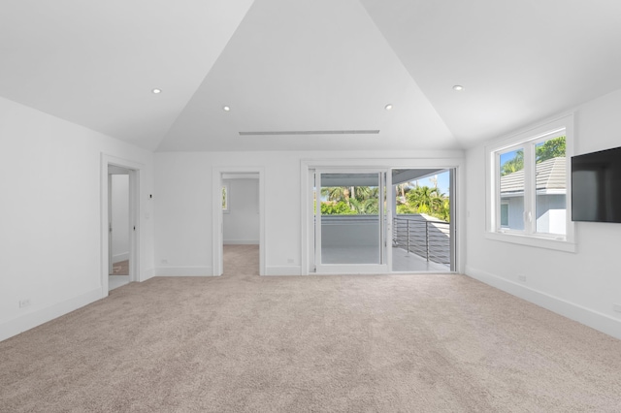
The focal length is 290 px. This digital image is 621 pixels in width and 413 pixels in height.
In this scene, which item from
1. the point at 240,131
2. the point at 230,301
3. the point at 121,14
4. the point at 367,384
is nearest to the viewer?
the point at 367,384

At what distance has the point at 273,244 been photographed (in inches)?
213

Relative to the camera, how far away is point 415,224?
7.80 meters

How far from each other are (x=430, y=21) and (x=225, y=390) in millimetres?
3581

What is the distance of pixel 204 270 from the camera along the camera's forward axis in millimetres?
5418

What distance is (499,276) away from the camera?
14.7 feet

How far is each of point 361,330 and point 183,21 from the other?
138 inches

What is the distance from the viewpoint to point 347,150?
213 inches

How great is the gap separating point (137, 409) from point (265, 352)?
0.99 metres

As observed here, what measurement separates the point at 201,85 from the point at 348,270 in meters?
3.93

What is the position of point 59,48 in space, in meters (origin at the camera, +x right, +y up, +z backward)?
(-2.30, 1.45, -2.62)

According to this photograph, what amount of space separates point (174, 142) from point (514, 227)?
19.2ft

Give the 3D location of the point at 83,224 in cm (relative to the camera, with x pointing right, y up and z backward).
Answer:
(-304, -24, -383)

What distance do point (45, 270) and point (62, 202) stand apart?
818 millimetres

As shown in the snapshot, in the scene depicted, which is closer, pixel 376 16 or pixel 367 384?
pixel 367 384

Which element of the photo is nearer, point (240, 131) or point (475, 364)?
point (475, 364)

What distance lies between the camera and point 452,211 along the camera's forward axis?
5574 millimetres

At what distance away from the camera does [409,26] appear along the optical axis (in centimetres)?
289

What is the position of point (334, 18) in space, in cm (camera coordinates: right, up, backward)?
(25, 197, -299)

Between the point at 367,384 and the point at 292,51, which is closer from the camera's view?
the point at 367,384

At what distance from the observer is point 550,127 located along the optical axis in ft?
11.7

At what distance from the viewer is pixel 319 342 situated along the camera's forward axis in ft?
8.74

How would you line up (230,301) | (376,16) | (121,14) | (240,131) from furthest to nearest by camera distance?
(240,131) > (230,301) > (376,16) > (121,14)
